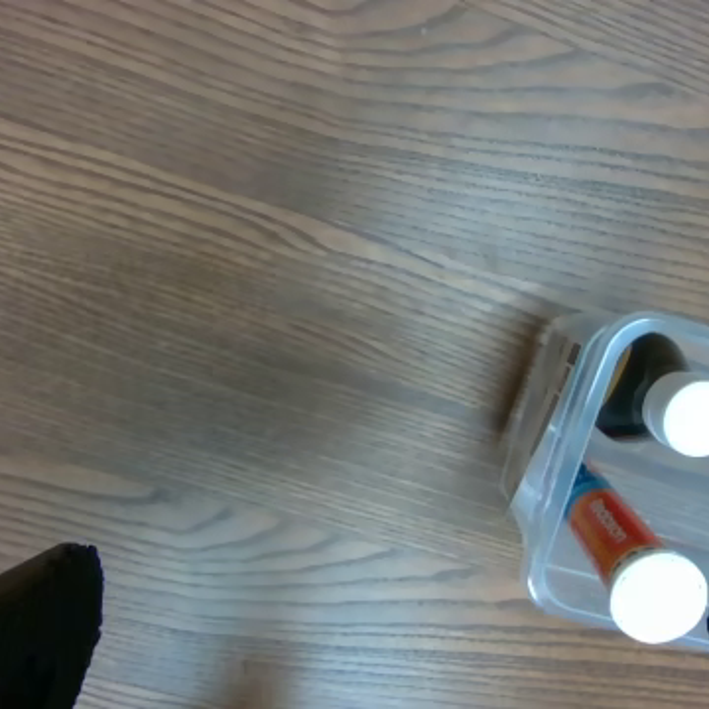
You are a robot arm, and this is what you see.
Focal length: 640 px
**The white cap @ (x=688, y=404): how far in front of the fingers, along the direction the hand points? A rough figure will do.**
Approximately 5 inches.

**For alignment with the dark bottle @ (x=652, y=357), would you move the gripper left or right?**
Should be right.

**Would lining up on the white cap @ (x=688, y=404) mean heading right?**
yes

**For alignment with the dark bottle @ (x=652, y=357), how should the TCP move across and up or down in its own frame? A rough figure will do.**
You'd move 4 inches right and 2 inches down.

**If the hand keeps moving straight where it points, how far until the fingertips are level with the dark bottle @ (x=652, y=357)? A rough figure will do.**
About 7 inches, forward only.

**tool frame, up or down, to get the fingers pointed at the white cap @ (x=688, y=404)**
You'd move down.

